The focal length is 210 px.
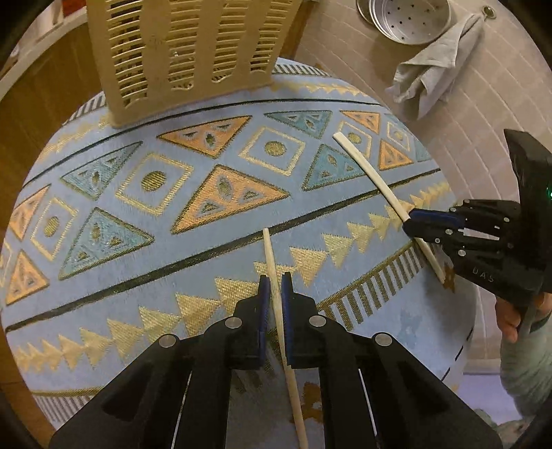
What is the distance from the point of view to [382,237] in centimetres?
17.2

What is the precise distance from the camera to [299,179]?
0.17 metres

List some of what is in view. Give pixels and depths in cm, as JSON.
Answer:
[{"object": "blue cloth", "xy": [114, 301], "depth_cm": 10.0}]

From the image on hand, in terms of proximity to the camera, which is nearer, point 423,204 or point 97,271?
point 97,271

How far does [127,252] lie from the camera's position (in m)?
0.11

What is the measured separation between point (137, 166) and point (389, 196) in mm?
226

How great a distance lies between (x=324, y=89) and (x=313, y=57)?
75.2 cm

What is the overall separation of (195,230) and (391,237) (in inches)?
6.45

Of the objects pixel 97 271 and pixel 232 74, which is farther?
pixel 232 74

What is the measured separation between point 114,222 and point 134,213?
1.6 centimetres

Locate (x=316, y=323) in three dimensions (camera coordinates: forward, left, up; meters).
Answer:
(0.076, -0.016, -0.037)

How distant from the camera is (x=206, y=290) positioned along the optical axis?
0.12m

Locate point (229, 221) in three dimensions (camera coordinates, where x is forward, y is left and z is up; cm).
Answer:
(13.9, 3.1, 0.5)

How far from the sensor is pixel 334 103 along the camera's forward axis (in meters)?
0.23

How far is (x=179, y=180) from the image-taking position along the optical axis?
0.14 m

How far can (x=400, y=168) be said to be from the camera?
0.716 ft

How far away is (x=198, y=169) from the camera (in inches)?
5.76

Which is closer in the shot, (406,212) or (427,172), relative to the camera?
(406,212)
